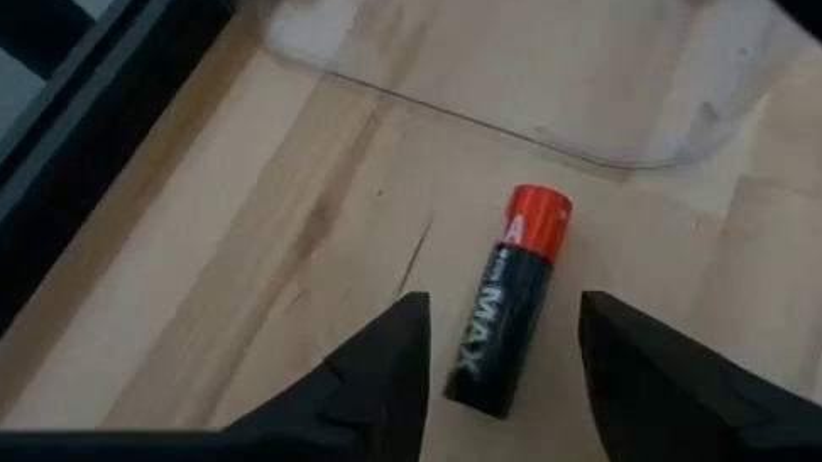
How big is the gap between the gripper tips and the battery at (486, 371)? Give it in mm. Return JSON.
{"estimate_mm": 12}
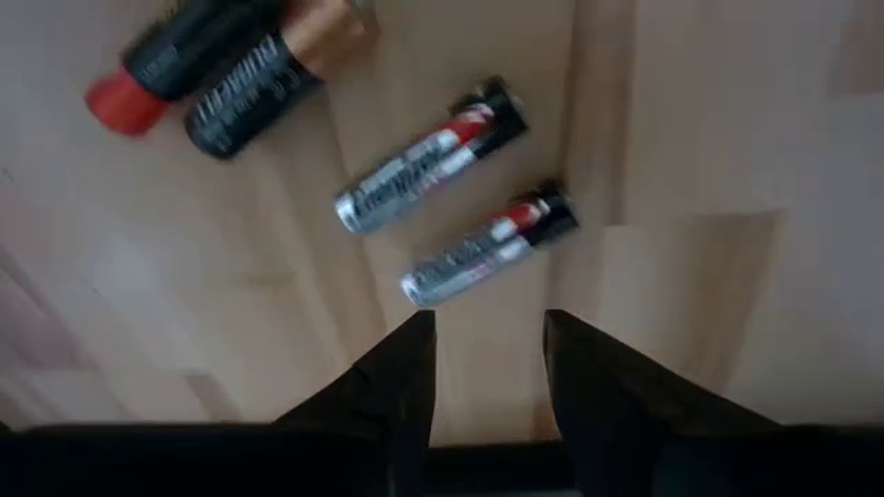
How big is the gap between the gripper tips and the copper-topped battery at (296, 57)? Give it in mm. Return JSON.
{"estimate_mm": 75}
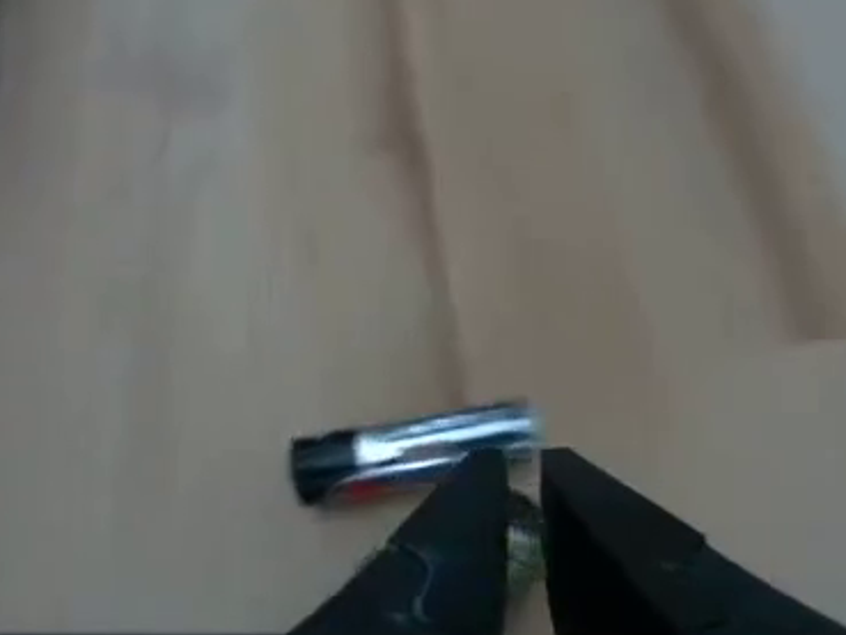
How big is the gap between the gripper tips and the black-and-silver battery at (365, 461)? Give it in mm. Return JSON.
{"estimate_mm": 42}
